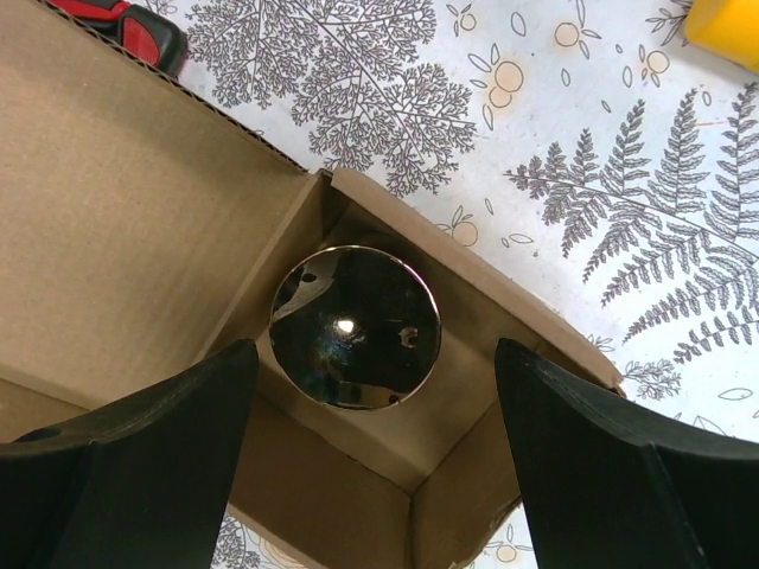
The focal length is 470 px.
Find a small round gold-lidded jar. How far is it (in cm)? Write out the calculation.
Location: (354, 326)
Opposite edges: (269, 327), (440, 327)
Size in pixels = 440 - 269 = 171 px
True size: about 5.4 cm
Distance = focal length * true size / size in pixels = 470 * 5.4 / 171 = 14.8 cm
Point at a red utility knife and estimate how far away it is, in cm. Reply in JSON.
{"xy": [144, 32], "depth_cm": 16.6}
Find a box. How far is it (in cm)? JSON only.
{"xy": [157, 224], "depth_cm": 12.5}
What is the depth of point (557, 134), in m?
0.173
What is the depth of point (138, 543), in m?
0.077
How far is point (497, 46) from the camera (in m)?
0.169
